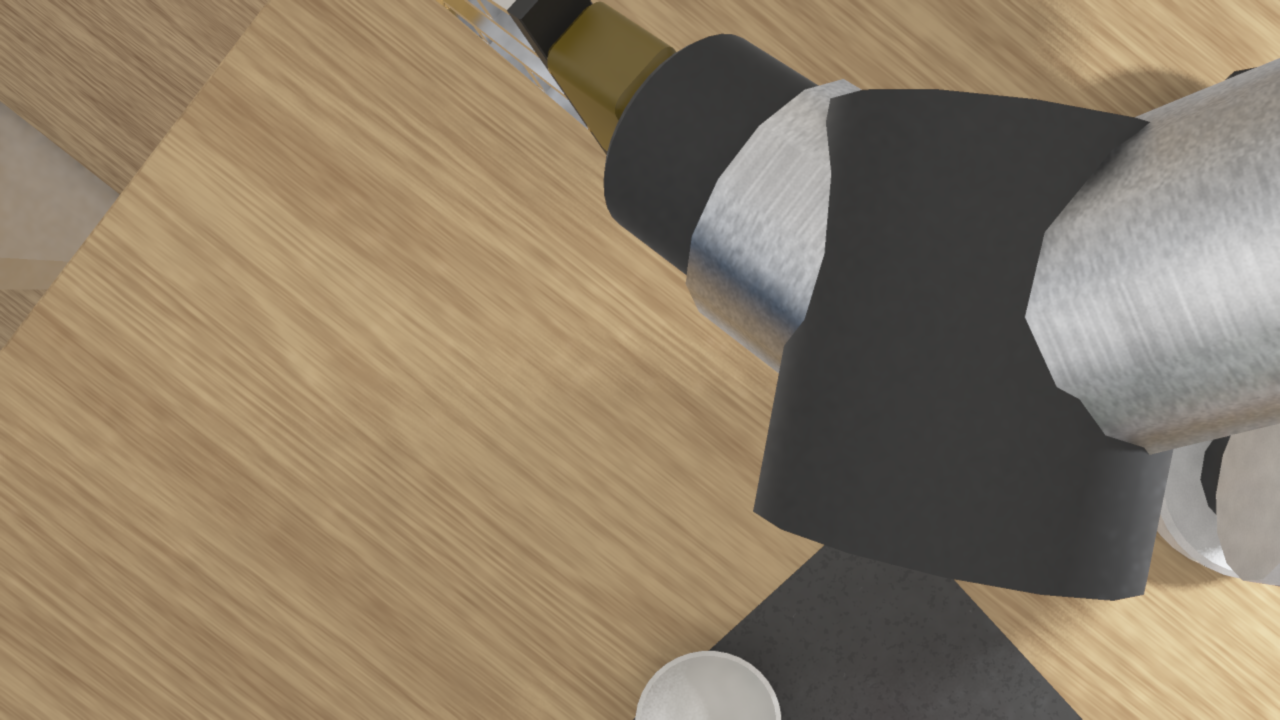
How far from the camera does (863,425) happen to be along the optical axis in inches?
12.47

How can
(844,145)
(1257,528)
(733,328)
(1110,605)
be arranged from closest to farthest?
(844,145) < (733,328) < (1257,528) < (1110,605)

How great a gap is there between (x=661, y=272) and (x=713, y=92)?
462 mm

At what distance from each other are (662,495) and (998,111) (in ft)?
1.81

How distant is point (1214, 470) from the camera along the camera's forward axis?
781 mm

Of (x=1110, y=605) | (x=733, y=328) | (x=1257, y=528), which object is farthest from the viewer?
(x=1110, y=605)

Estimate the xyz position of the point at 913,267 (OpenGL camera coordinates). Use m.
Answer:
(0.062, 0.021, -0.312)

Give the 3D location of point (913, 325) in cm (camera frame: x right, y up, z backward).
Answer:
(6.2, 0.8, -31.1)

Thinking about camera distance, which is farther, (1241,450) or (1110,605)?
(1110,605)

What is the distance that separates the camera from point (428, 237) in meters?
0.83

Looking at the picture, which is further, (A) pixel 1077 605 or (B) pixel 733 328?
(A) pixel 1077 605

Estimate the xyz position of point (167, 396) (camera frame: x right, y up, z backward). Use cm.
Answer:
(-28.8, -2.2, -83.3)

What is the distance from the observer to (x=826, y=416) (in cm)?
32.6

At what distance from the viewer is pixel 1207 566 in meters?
0.80

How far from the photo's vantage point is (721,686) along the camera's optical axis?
835mm

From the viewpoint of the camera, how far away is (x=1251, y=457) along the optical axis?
0.70 m

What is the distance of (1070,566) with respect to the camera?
310 millimetres

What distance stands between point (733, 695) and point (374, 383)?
11.42 inches

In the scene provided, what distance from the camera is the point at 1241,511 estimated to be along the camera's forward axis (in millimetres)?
704

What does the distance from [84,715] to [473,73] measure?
461mm

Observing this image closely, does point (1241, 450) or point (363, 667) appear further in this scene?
point (363, 667)

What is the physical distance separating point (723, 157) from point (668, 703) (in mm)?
544

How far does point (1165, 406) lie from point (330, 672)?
64.9 cm
